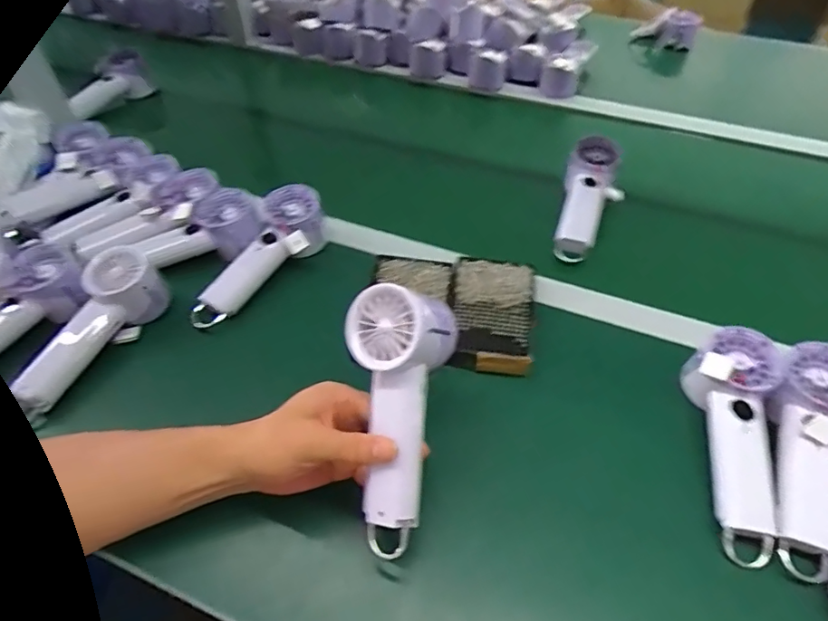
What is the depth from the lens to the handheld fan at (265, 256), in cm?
61.7
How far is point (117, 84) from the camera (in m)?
0.867
